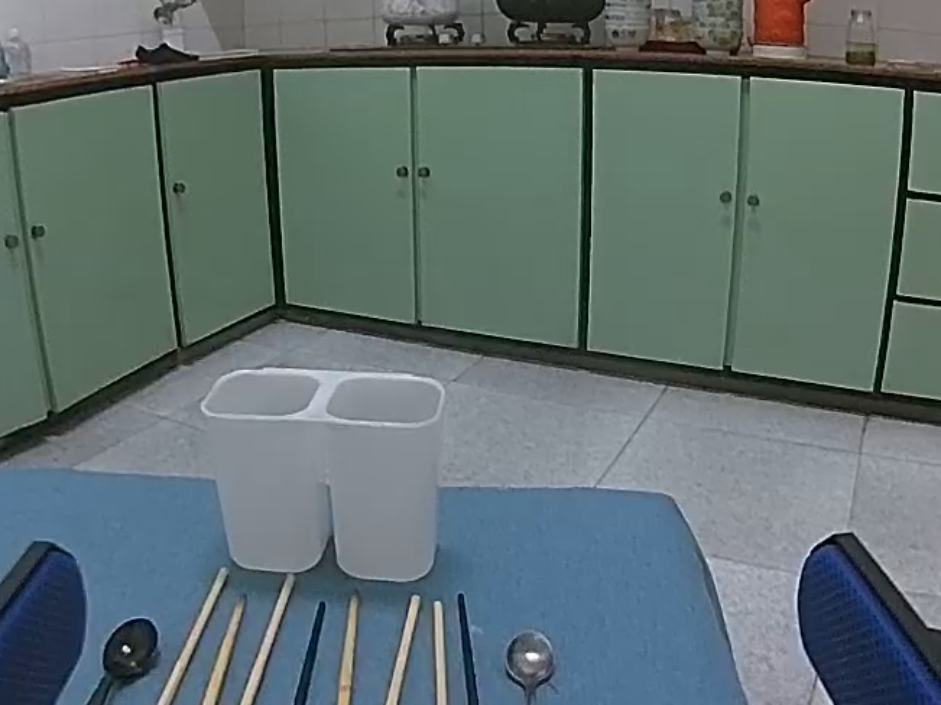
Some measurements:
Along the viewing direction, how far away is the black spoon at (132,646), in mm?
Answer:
472 millimetres
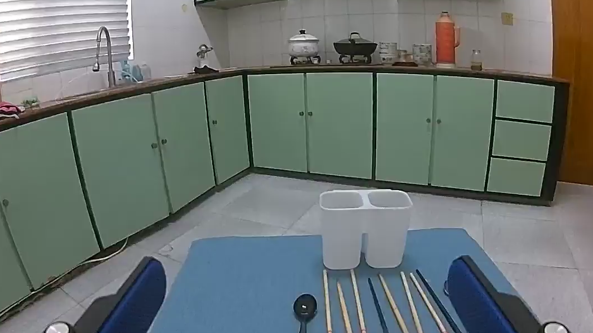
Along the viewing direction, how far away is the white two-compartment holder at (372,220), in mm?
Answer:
539 millimetres
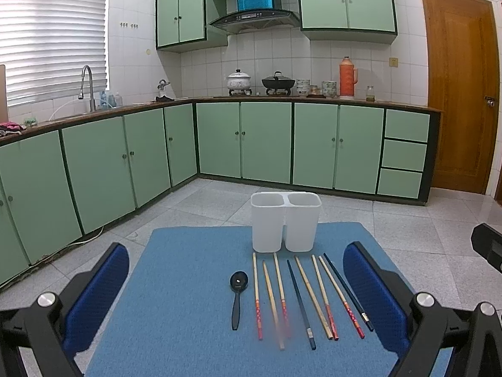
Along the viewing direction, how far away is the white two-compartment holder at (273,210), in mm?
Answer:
526 millimetres
